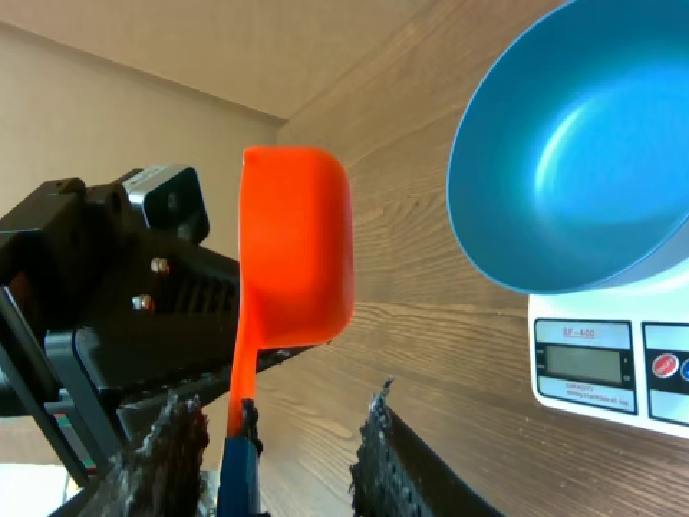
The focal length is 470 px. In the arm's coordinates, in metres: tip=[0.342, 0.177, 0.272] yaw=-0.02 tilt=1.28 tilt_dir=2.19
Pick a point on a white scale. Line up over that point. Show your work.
White scale: at (640, 345)
Where the gripper would land: (286, 427)
Error right in the image: about -0.060 m (measured in the arm's xy plane; from this camera angle, the point appears right of the landing spot)
Error up in the image: about 0.063 m
Image right, in the arm's axes = (cos(yaw), sin(yaw)) = (cos(-0.02), sin(-0.02)) = (1.000, -0.020)
Image up, in the arm's axes = (-sin(yaw), cos(yaw)) = (0.020, 1.000)
Move = error right * image right + error up * image up = -0.060 * (1.000, -0.020) + 0.063 * (0.020, 1.000) = (-0.059, 0.064) m
Goal = tip + move = (0.342, 0.177) + (-0.059, 0.064) = (0.283, 0.241) m
Length of the move = sqrt((-0.059)^2 + 0.064^2) = 0.087 m
Already lined up (within 0.02 m)? 0.087 >= 0.02, so no
